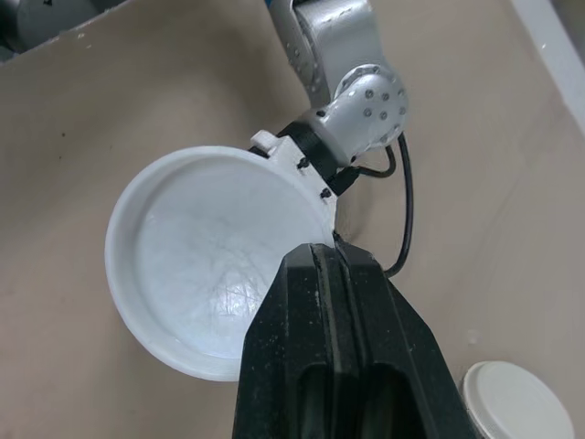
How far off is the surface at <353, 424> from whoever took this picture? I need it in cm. 6.1 centimetres
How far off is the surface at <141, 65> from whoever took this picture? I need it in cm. 25.1 centimetres
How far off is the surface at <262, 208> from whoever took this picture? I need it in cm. 10.6 centimetres
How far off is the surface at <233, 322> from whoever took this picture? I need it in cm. 10.5 centimetres
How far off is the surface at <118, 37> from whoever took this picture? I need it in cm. 24.5 centimetres
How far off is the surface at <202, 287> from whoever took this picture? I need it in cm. 10.6 centimetres
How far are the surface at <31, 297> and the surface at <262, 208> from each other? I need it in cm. 18.7 centimetres
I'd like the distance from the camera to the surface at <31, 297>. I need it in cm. 21.1 centimetres
